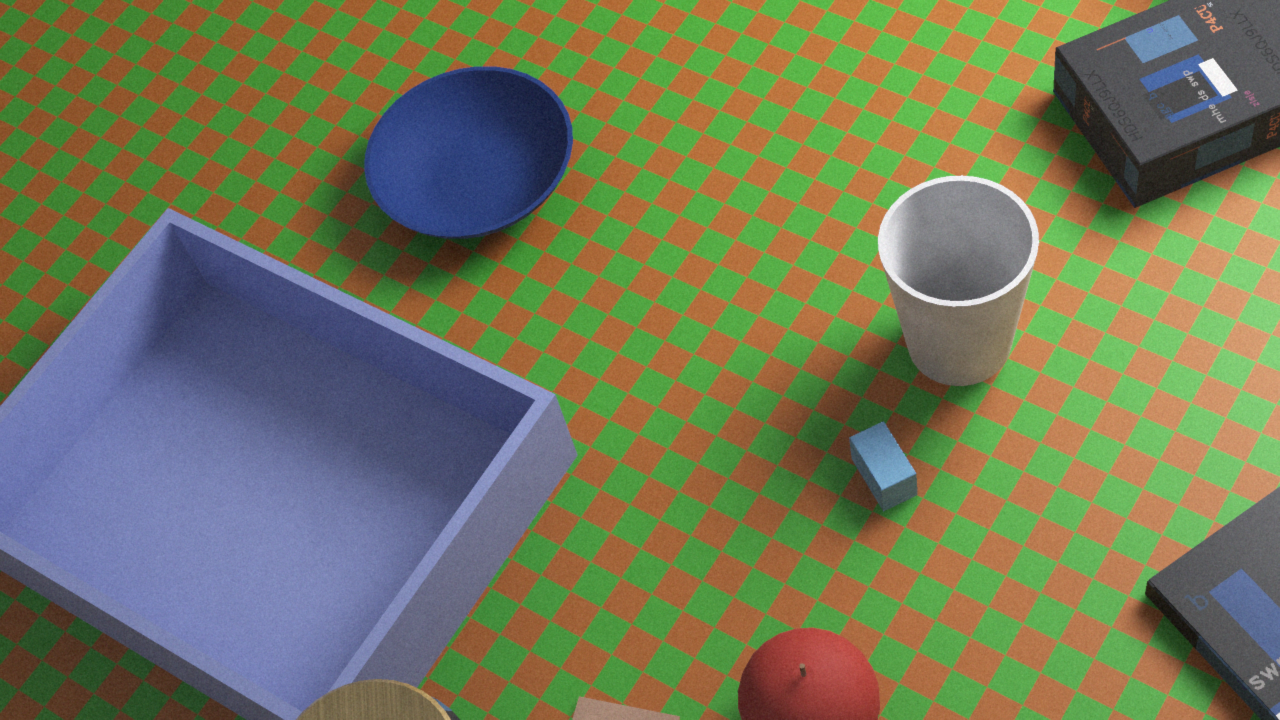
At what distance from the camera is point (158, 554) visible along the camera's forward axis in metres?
1.027

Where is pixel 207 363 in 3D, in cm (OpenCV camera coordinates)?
(-24.5, 0.2, 108.7)

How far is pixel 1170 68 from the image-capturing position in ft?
3.440

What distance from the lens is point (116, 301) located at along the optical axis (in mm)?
1053

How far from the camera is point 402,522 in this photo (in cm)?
101.5

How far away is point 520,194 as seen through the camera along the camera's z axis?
3.661 feet

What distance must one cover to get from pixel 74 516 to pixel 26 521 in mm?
27

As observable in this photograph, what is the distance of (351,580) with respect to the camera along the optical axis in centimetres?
100.1

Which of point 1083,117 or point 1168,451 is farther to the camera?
point 1083,117

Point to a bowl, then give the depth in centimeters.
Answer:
[469,152], 113.8 centimeters

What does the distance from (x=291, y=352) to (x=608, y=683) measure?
27.7 centimetres

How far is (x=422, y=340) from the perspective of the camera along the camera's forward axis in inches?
39.33

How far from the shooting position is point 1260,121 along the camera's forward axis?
103.0 centimetres

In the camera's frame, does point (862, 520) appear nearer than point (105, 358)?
Yes

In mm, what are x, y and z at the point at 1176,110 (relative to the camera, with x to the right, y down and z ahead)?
(289, -134, 1033)

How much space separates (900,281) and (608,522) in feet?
0.654

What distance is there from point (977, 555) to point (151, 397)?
0.466 metres

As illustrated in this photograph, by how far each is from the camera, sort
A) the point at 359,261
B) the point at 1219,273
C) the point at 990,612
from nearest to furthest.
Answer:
the point at 990,612
the point at 1219,273
the point at 359,261
